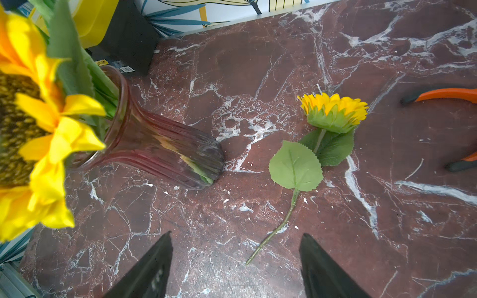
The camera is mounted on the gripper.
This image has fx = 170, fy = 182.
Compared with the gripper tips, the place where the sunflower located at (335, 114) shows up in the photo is higher.
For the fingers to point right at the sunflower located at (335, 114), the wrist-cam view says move up.
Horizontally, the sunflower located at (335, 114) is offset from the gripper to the right.
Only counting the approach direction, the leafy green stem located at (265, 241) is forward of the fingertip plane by 0.11 m.
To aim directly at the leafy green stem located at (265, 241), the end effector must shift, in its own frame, down.
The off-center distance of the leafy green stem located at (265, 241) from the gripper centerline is 0.05 m right.
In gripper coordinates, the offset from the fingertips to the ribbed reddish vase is 0.10 m left, 0.01 m up and 0.11 m forward.
